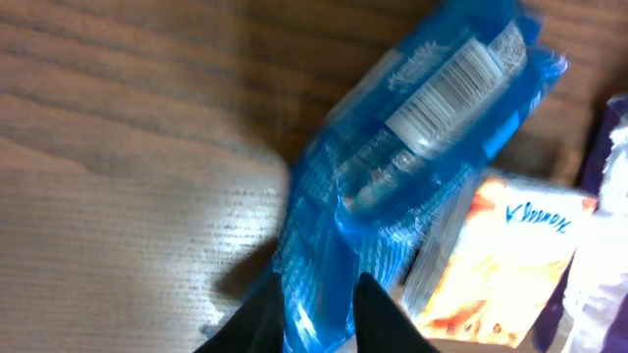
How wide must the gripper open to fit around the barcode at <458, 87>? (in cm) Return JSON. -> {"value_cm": 1.7}
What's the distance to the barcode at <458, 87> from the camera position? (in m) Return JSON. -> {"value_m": 0.096}
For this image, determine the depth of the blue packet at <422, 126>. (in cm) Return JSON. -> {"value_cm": 9.8}
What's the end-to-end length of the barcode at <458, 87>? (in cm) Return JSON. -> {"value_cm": 3.6}
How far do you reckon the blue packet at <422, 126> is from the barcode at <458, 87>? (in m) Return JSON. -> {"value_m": 0.016}
